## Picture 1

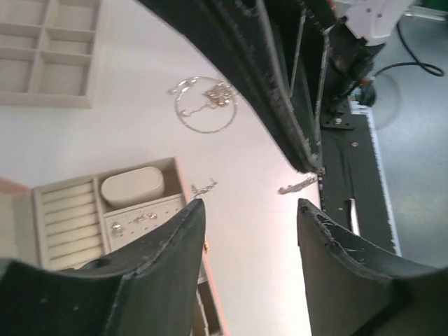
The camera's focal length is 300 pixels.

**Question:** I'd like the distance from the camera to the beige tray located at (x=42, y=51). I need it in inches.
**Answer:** 20.1

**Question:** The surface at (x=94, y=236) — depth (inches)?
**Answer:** 14.5

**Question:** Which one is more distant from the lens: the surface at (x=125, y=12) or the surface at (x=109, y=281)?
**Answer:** surface at (x=125, y=12)

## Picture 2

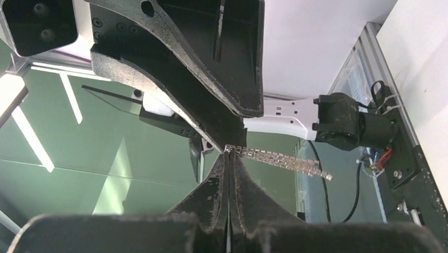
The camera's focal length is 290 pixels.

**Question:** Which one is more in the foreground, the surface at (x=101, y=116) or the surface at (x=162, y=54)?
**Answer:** surface at (x=162, y=54)

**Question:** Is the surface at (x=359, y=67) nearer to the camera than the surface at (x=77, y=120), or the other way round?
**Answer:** surface at (x=359, y=67)

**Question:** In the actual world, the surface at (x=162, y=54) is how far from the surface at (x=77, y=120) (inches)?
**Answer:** 53.8

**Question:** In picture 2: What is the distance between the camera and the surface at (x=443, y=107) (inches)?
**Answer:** 16.1

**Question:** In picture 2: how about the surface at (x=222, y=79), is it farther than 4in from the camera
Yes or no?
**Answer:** Yes

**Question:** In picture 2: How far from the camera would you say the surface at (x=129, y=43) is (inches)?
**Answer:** 7.5

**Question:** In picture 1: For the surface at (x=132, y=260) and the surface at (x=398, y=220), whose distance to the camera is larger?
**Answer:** surface at (x=398, y=220)

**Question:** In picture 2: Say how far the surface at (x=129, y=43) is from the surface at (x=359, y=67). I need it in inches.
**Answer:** 24.6

